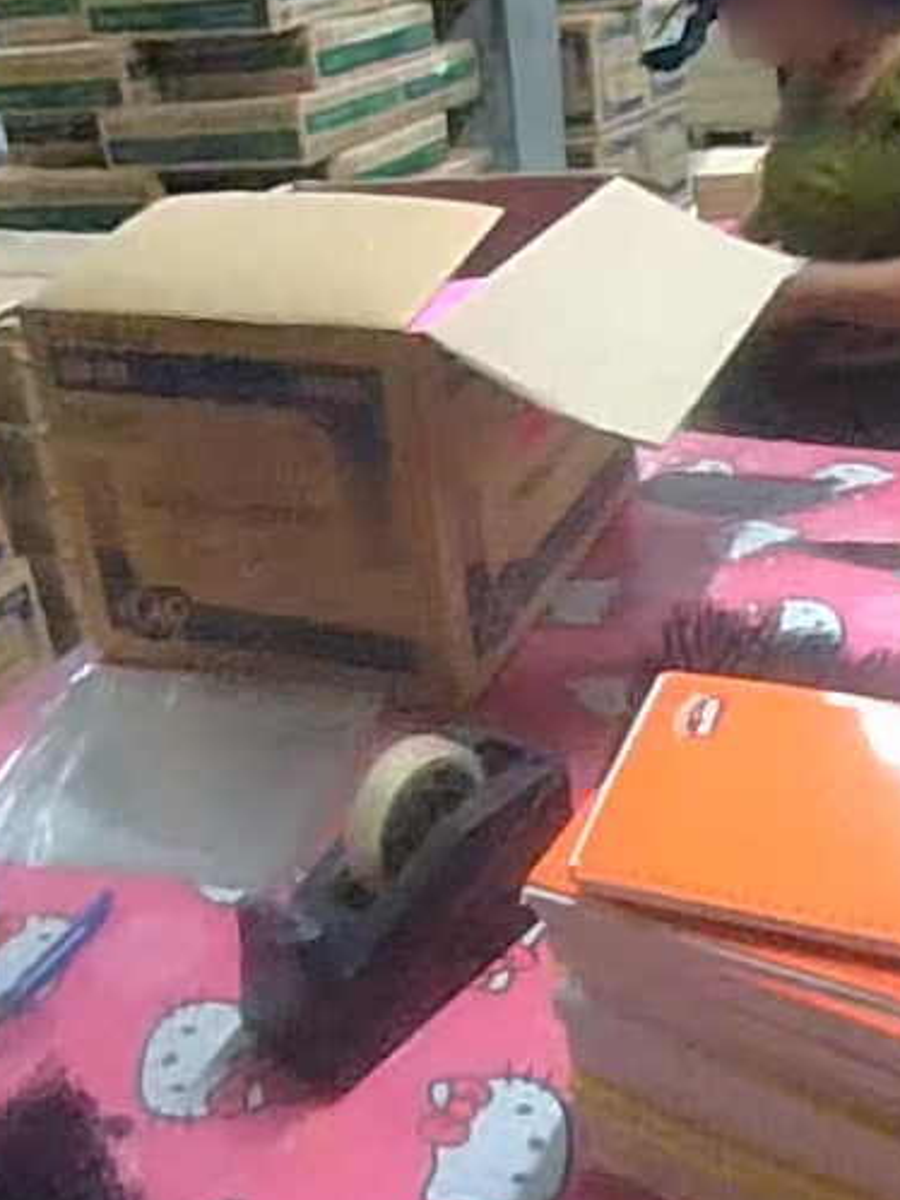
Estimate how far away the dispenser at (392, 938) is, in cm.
74.2
